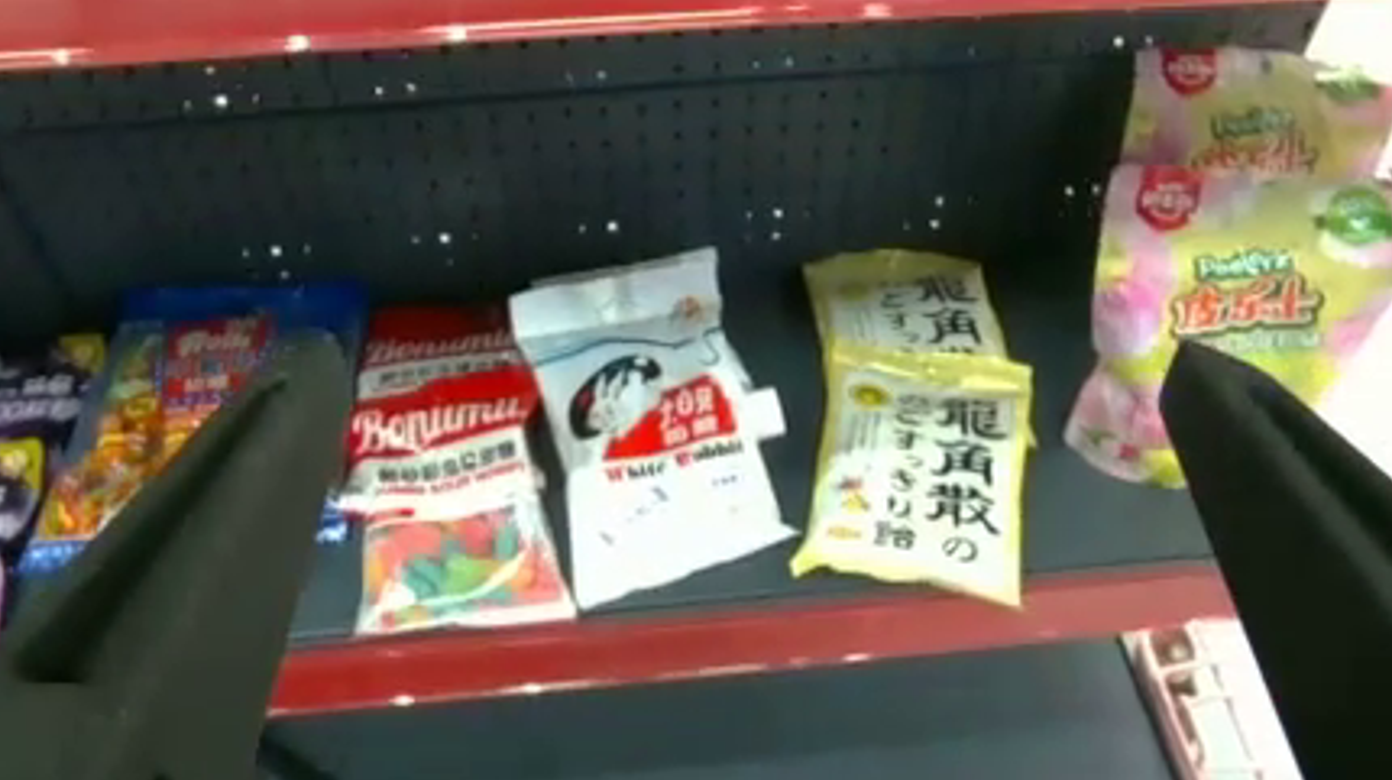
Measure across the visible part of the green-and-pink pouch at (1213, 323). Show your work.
Actual size ≈ 15.5 cm
Opposite edges: (1093, 303), (1358, 348)
Size in pixels = sqrt((1358 - 1093)^2 + (348 - 303)^2) = 269 px
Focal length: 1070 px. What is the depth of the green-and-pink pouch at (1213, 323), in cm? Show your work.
Depth = focal length * actual size / size in pixels = 1070 * 15.5 / 269 = 61.7 cm
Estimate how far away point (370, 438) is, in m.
0.662
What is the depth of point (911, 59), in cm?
70.0
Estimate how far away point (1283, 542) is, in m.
0.099
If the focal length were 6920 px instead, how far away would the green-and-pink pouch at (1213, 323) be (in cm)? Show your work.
Depth = focal length * actual size / size in pixels = 6920 * 15.5 / 269 = 398.7 cm
